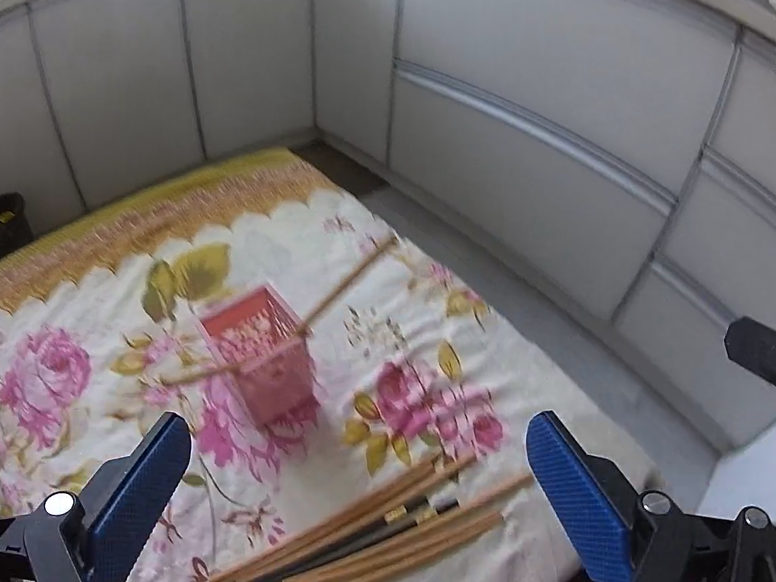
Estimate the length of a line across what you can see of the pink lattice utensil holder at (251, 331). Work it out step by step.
Actual size ≈ 11.6 cm
Edges: (235, 299), (295, 407)
Size in pixels = √((295 − 235)² + (407 − 299)²) = 124 px
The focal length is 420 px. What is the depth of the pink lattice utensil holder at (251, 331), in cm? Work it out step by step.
Distance from the camera = focal length × actual size / size in pixels = 420 × 11.6 / 124 = 39.3 cm
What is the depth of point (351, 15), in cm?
93.5
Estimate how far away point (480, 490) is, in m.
0.34
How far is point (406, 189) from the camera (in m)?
1.17
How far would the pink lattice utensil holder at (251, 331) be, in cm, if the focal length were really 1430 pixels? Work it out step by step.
Distance from the camera = focal length × actual size / size in pixels = 1430 × 11.6 / 124 = 133.8 cm
